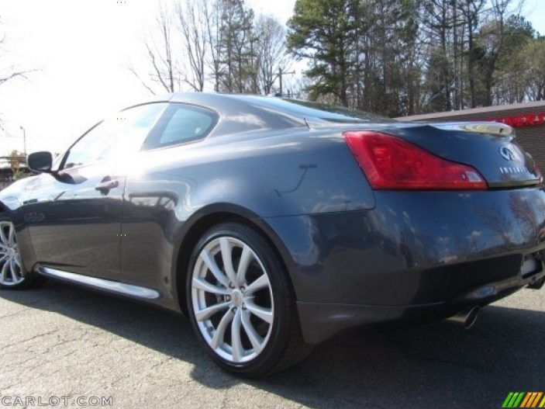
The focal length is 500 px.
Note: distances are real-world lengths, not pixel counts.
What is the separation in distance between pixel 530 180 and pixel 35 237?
3.40m

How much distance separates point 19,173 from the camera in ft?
86.4

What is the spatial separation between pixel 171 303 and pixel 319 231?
3.50ft

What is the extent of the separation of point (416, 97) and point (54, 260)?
41975 mm

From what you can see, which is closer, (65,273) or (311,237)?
(311,237)

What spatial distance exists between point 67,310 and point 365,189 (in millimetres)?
2649

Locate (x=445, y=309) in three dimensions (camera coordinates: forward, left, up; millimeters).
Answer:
(2024, -697, -422)

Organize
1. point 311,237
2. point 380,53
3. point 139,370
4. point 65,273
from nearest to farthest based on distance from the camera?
1. point 311,237
2. point 139,370
3. point 65,273
4. point 380,53

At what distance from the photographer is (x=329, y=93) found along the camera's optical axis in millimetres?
41003

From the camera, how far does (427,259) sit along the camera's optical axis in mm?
1953

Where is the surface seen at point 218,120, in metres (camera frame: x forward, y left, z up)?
(2.82, 0.31, 0.47)

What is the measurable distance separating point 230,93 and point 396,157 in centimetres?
134

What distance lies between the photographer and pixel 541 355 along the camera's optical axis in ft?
8.82

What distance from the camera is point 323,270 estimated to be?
6.93 feet

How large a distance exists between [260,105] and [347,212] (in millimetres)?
965

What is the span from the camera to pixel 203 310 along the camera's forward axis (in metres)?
2.58

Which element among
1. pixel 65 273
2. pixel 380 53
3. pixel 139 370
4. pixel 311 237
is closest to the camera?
pixel 311 237

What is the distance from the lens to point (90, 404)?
227 cm

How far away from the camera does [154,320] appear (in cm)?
344

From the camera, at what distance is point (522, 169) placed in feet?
8.23

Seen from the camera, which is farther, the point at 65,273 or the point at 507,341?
the point at 65,273

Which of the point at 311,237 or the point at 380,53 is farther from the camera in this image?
the point at 380,53

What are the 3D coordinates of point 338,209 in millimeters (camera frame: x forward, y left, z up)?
(2093, -276, -19)
